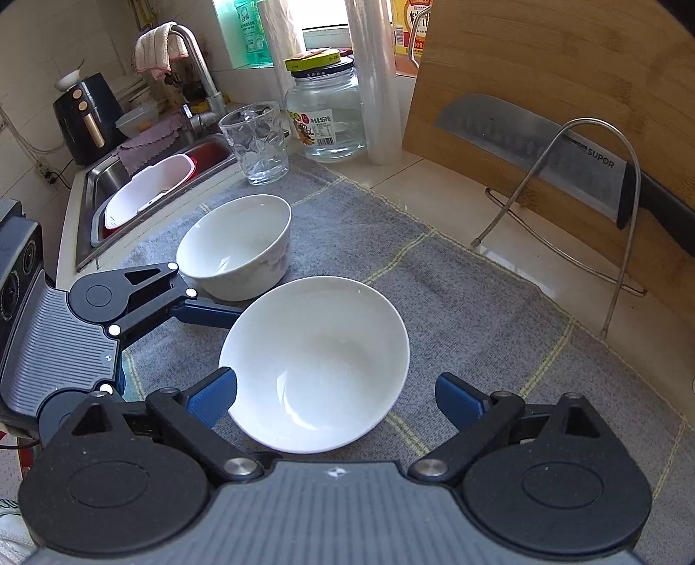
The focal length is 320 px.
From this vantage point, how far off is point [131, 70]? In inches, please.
~46 inches

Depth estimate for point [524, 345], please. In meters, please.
~0.21 meters

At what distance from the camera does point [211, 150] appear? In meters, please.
~0.57 meters

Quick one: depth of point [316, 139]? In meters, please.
~0.40 meters

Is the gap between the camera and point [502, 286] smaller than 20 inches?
Yep

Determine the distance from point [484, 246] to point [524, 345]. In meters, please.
~0.11 meters

